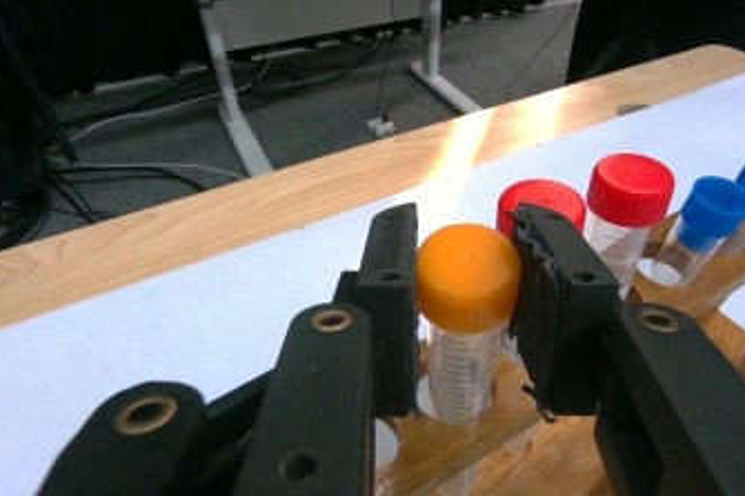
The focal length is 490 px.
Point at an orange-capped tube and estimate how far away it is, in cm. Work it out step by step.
Pixel: (465, 285)
Opposite edges: (428, 323), (508, 323)
Apparent size = 508 - 428 = 80 px
Physical size ≈ 1.5 cm
Distance = focal length × physical size / apparent size = 490 × 1.5 / 80 = 9.2 cm
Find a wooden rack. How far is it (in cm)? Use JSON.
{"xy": [717, 296], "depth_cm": 16.2}
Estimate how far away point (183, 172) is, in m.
1.415
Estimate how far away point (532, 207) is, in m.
0.095
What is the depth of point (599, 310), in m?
0.072
